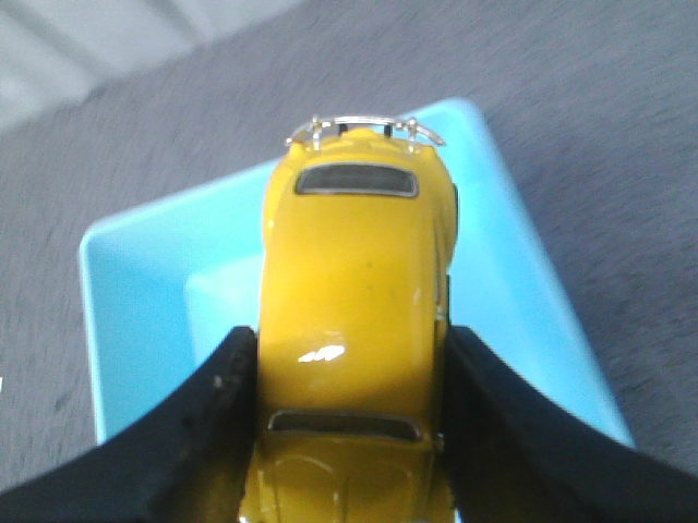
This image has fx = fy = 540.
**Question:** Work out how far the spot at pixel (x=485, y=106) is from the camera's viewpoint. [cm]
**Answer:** approximately 39.8 centimeters

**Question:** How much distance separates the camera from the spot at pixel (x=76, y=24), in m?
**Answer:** approximately 0.397 meters

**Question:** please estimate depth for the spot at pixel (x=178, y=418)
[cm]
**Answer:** approximately 7.6 centimeters

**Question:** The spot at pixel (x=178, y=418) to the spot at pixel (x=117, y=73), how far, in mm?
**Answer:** approximately 454 millimeters

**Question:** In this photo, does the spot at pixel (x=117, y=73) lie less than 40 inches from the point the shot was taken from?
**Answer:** yes

